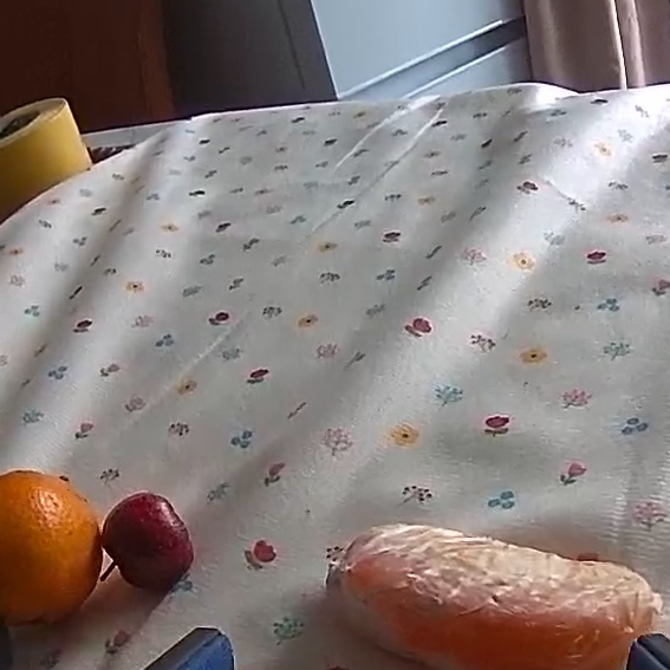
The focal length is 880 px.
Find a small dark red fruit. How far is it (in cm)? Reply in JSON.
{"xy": [149, 542], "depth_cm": 21.3}
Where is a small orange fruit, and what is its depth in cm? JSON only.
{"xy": [24, 538], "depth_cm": 19.8}
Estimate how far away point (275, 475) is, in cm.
23.9
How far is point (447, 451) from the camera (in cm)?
24.1
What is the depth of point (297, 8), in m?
0.874
